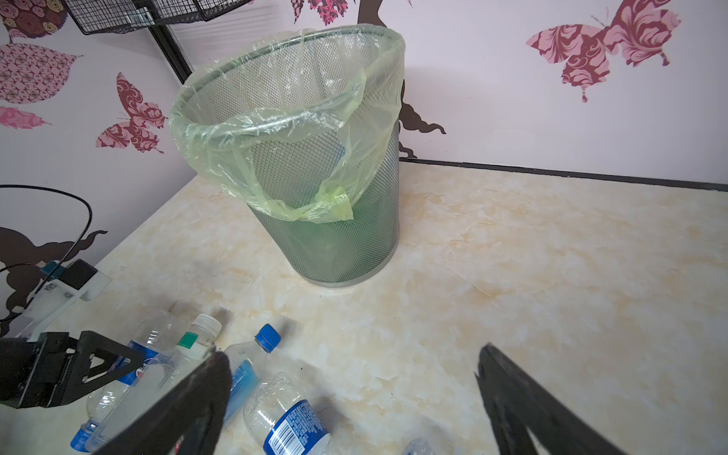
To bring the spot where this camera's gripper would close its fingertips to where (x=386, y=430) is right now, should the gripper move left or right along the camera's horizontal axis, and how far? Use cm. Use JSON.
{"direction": "right", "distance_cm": 3.8}

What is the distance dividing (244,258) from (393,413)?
0.358 meters

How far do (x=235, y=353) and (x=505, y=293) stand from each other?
0.375m

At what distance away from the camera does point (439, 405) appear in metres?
0.291

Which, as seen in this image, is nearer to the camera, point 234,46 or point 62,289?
point 62,289

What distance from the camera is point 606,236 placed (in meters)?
0.382

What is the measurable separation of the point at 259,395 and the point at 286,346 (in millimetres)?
83

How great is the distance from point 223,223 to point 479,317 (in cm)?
53.2

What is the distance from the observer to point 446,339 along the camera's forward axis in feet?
1.095

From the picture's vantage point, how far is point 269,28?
0.567m

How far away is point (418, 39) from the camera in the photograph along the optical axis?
0.475 meters

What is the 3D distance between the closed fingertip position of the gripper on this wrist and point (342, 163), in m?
0.161

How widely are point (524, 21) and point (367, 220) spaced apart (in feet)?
1.295

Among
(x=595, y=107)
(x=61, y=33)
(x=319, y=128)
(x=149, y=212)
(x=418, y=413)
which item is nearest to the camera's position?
(x=319, y=128)

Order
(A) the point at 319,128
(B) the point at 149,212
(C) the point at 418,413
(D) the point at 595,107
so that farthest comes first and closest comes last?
(B) the point at 149,212
(D) the point at 595,107
(C) the point at 418,413
(A) the point at 319,128

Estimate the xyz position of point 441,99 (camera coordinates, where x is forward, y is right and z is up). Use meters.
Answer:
(0.529, 0.182, 0.225)

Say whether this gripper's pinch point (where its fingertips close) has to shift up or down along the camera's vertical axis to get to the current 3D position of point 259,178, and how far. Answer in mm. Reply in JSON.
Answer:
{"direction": "up", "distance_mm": 82}

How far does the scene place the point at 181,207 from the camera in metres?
0.655

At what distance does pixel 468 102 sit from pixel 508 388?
53.8cm

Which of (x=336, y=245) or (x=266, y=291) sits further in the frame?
(x=266, y=291)

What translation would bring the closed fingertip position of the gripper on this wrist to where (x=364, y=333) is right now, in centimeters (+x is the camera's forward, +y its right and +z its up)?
(26.5, 1.7, -10.6)

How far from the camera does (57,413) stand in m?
0.371

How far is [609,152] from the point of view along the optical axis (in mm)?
464

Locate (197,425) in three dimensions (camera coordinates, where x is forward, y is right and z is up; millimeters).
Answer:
(79, -48, -61)

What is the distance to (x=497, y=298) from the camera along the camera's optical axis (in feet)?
1.164

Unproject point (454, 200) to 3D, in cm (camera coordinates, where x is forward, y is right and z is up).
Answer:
(49.0, 19.4, 2.7)

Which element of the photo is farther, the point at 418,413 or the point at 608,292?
the point at 608,292
